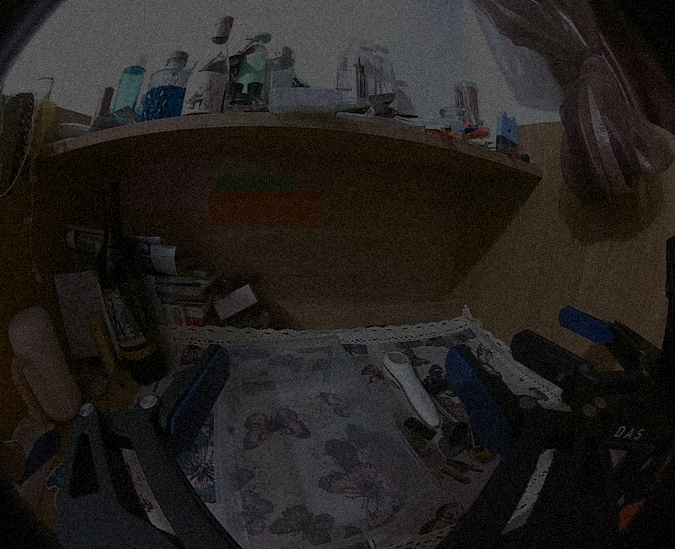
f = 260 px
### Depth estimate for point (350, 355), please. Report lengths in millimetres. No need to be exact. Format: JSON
{"value_mm": 427}

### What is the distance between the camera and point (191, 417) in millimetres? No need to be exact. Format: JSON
{"value_mm": 65}

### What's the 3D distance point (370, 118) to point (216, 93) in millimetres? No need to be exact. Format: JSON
{"value_mm": 177}

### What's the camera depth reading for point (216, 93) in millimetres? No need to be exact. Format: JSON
{"value_mm": 218}

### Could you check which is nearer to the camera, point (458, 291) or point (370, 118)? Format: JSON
{"value": "point (370, 118)"}

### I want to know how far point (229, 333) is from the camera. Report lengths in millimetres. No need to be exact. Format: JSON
{"value_mm": 380}

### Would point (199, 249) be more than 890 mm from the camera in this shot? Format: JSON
{"value": false}

